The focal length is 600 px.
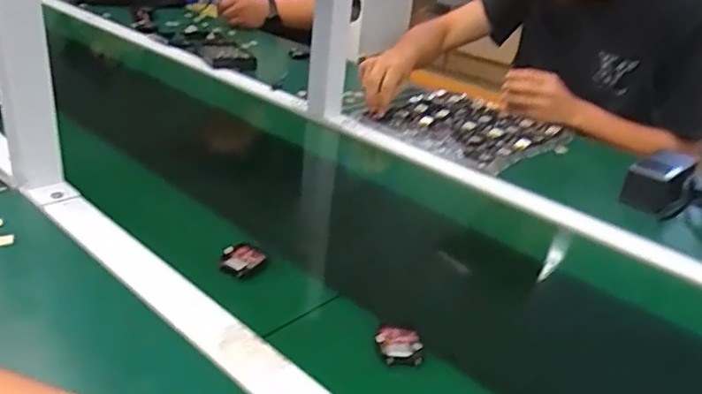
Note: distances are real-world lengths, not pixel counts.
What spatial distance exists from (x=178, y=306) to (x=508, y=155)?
0.547 meters

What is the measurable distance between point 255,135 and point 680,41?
47.99 inches

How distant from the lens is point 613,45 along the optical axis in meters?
1.147

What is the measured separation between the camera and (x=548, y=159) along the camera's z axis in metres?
0.880

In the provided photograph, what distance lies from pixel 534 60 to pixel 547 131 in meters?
0.311

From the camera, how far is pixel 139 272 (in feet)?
1.822

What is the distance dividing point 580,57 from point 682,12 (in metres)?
0.186

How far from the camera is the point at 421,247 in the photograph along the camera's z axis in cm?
115.8

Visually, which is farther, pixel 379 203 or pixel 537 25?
pixel 537 25

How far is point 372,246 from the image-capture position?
44.96 inches

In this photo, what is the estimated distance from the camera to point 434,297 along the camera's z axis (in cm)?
121.7

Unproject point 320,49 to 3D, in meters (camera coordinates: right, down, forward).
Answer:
(-0.047, -0.224, 0.922)

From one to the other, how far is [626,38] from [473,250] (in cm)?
48.9

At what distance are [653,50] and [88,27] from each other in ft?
4.251

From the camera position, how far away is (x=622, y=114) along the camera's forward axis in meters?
1.164

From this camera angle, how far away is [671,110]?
1.134 metres

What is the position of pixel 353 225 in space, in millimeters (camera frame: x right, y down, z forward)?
(4, 52, 1093)

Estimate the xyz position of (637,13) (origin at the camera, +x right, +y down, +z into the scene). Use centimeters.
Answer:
(52.4, -33.6, 110.8)

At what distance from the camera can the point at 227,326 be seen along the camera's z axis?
0.492 m

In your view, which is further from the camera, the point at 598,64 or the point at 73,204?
the point at 598,64

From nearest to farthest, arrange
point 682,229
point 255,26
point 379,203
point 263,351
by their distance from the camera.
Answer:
point 263,351 → point 682,229 → point 379,203 → point 255,26

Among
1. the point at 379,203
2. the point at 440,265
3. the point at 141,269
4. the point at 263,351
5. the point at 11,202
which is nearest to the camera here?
the point at 263,351
